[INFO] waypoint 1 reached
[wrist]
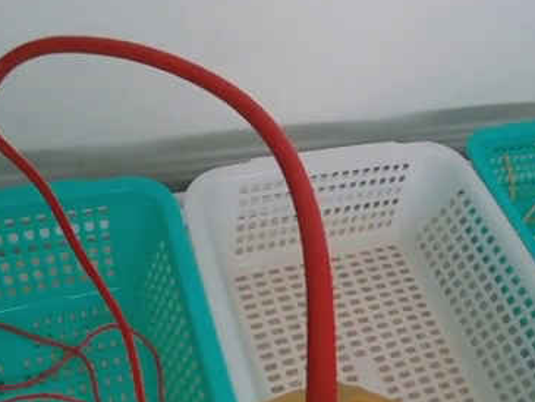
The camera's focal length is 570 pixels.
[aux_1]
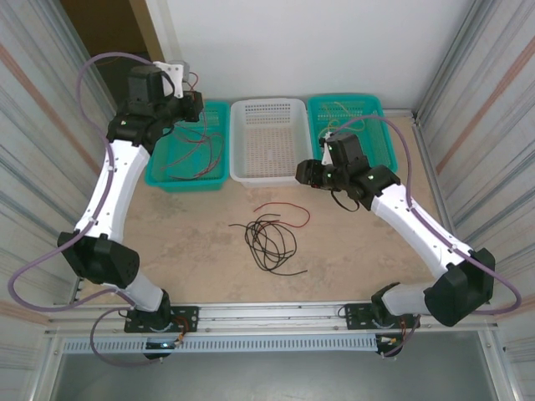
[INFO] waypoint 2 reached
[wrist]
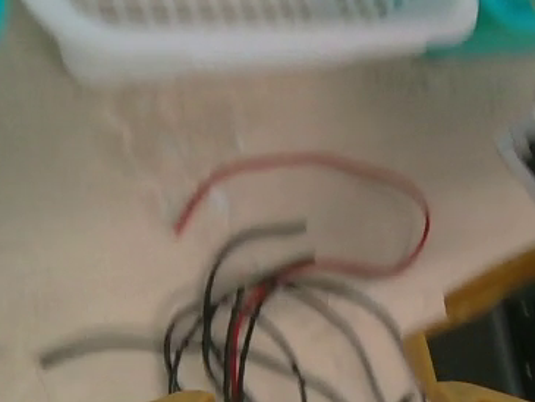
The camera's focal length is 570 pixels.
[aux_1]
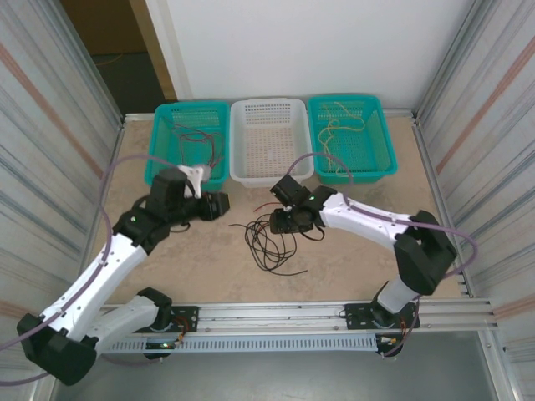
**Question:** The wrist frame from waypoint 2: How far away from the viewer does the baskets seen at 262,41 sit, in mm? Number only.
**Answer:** 261

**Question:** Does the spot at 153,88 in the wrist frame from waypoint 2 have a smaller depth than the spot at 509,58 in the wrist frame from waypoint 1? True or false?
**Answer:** True.

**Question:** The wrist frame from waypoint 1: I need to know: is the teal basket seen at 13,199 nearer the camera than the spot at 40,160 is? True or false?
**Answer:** True.

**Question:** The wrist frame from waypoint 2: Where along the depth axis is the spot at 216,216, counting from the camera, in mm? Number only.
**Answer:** 341

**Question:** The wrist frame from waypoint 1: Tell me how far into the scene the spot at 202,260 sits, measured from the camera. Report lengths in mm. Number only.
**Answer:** 409

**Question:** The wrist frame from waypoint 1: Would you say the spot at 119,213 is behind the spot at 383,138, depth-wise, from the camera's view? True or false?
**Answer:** False.

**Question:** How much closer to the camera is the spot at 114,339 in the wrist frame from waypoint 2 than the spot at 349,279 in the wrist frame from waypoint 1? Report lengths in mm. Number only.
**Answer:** 240

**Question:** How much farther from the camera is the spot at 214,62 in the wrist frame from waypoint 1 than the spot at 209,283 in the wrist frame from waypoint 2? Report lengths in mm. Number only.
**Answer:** 208

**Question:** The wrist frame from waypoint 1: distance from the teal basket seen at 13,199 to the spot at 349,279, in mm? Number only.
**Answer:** 292

